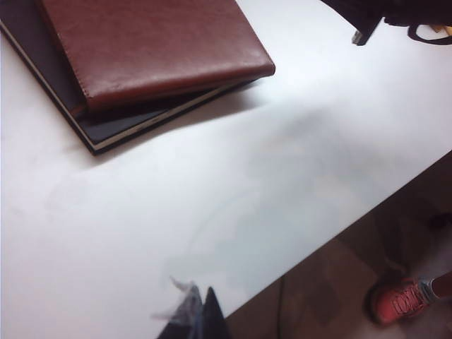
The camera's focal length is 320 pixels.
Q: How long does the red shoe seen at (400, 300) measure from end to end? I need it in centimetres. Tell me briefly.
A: The estimated length of the red shoe seen at (400, 300) is 20.5 centimetres.
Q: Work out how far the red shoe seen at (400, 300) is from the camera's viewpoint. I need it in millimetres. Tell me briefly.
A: Along the camera's viewing axis, the red shoe seen at (400, 300) is 1226 millimetres out.
